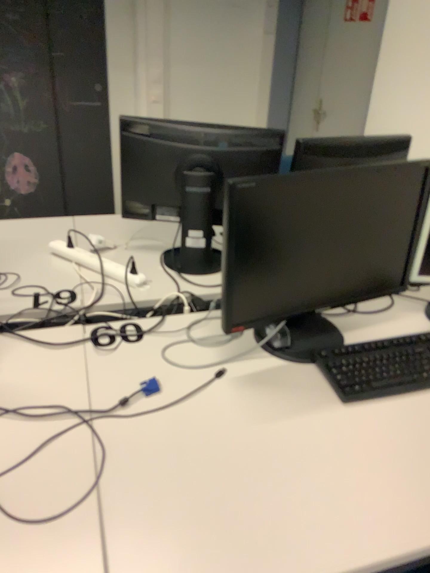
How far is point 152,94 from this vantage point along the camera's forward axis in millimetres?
3736

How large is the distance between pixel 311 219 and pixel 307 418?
1.47ft

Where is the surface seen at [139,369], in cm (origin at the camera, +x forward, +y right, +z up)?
(115, -19, -22)

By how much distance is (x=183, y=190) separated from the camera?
152 cm

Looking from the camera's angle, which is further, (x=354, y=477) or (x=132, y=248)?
(x=132, y=248)

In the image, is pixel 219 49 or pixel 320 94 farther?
pixel 219 49

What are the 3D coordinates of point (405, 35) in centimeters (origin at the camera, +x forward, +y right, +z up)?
(222, 91, 116)

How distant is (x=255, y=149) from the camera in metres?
1.58

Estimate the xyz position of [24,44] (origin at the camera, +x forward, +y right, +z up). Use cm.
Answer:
(340, -138, 171)

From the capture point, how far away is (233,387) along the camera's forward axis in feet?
3.64

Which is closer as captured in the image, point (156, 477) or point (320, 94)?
point (156, 477)

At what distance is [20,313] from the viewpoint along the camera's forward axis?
1366 millimetres

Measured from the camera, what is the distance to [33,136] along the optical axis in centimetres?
369

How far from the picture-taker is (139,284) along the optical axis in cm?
154

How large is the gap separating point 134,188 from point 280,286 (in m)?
0.75

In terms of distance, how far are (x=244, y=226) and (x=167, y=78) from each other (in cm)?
316

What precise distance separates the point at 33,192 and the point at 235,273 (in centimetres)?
327

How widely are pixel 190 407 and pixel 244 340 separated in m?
0.28

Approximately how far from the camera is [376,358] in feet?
3.86

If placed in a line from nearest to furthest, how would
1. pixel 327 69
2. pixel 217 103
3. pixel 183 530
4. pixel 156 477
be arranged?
pixel 183 530, pixel 156 477, pixel 327 69, pixel 217 103

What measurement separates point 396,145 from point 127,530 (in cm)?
152

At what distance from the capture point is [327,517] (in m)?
0.81

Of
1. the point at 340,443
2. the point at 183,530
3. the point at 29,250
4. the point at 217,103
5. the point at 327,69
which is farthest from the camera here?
the point at 217,103
